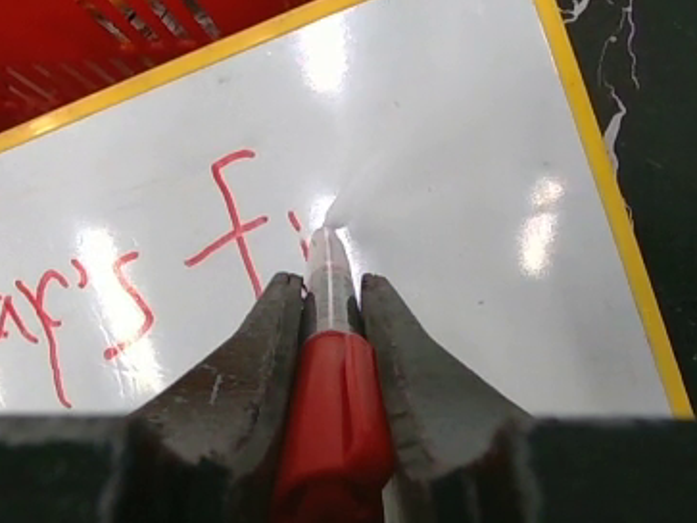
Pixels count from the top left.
Input: Find the depth of the spot at pixel (148, 24).
Output: Around 0.298 meters
Input: What's the z-distance of the spot at pixel (494, 85) from the camera?
Output: Around 0.219 meters
Input: What depth would a depth sensor at the camera report for the red marker near (333, 452)?
Output: Around 0.081 meters
Input: Please tell me whether the spot at pixel (219, 43) or the spot at pixel (171, 12) is farther from the camera.
Output: The spot at pixel (171, 12)
Input: Please determine how far apart the spot at pixel (494, 85) and the red marker near (333, 452) are.
Output: Around 0.162 meters
Input: I'd like the distance from the camera to the spot at pixel (304, 339).
Output: Around 0.120 meters
